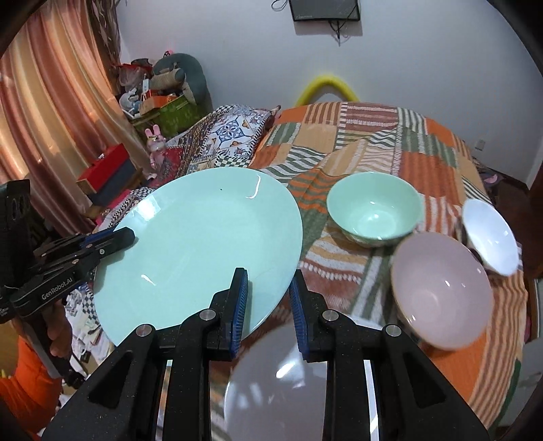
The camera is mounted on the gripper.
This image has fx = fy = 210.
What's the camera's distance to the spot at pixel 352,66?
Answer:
I'd say 94.2 cm.
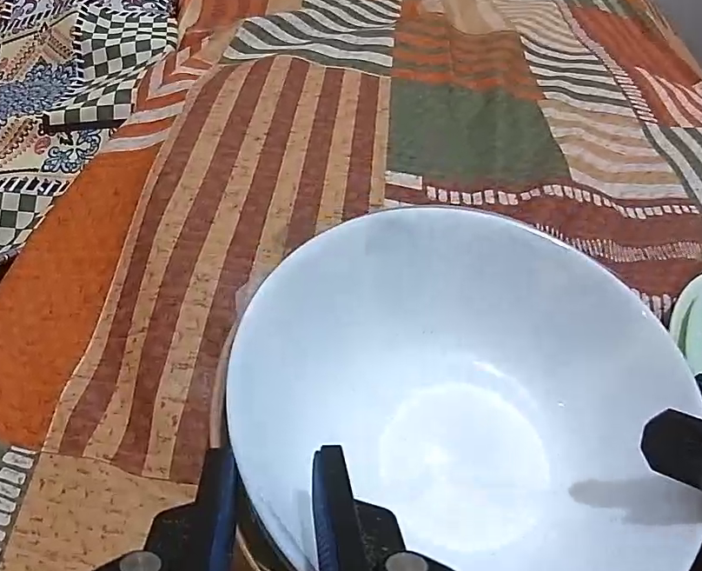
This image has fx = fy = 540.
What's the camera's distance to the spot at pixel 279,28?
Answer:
I'd say 38.1 cm.
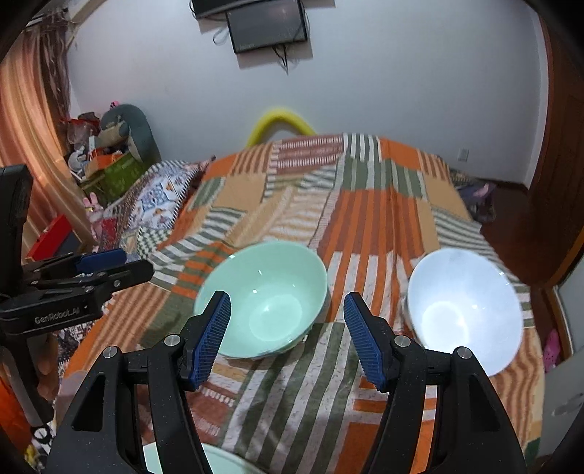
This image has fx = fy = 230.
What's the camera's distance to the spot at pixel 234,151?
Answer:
I'd say 136.9 cm.
